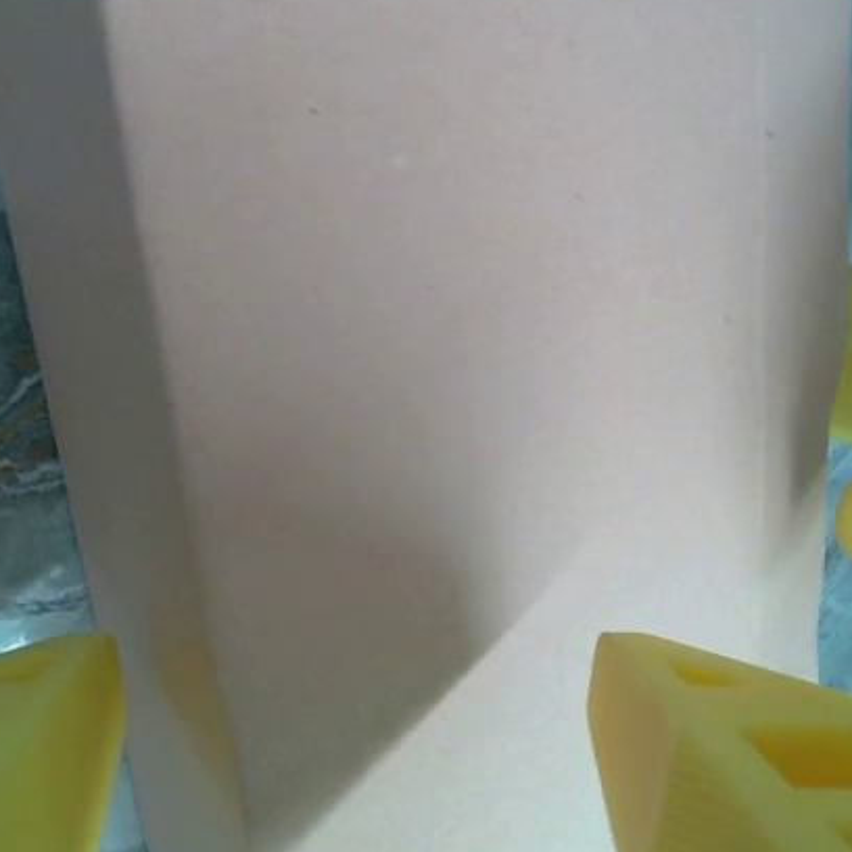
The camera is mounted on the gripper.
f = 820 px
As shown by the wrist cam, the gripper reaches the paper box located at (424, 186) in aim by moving up.
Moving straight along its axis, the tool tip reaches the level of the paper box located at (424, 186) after 1.2 centimetres.
